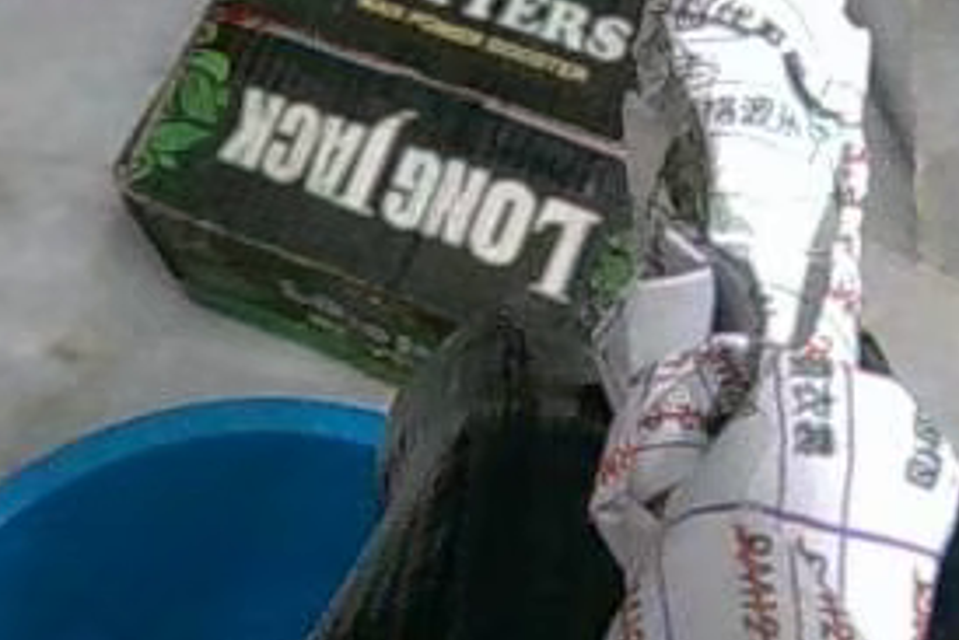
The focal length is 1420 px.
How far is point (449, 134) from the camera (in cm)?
60.6
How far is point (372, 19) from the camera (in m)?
0.62
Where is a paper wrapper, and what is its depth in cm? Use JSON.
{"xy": [778, 487], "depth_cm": 6.0}
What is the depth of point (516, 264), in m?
0.59
